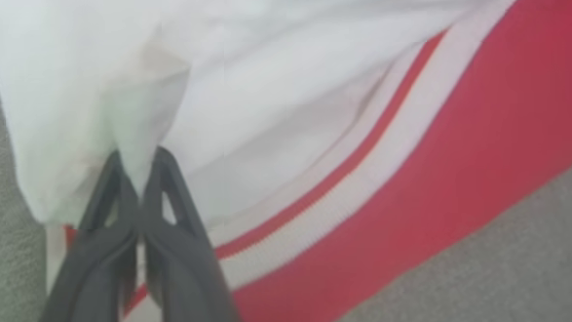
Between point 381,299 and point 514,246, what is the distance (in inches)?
1.97

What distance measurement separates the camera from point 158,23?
0.125 m

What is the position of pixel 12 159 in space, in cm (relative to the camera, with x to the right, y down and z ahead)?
(-7.3, 0.0, 11.6)

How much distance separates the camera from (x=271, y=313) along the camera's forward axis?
14.0 centimetres

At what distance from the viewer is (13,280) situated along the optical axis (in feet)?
0.378

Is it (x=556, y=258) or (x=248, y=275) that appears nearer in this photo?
(x=248, y=275)

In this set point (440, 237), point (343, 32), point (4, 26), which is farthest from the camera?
point (440, 237)

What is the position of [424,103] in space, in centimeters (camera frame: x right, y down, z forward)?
(4.0, -1.7, 15.5)

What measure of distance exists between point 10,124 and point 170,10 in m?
0.054

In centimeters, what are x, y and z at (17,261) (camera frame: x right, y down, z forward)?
(-7.1, 2.7, 11.6)

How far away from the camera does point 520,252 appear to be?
0.579ft

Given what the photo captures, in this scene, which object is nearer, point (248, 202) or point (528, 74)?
point (248, 202)

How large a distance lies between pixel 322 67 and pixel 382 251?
5.8 cm

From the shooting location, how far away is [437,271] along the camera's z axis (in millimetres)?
164

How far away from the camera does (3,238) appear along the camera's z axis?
11.5 cm

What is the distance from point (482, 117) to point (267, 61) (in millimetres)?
74

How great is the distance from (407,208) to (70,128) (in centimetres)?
10.2

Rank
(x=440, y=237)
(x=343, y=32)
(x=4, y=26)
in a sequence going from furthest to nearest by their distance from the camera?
(x=440, y=237)
(x=343, y=32)
(x=4, y=26)

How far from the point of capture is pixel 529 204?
0.584 feet

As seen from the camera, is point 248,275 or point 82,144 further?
point 248,275

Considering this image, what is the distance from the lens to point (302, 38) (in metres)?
0.135

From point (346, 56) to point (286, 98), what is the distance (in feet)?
0.073

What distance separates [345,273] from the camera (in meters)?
0.149
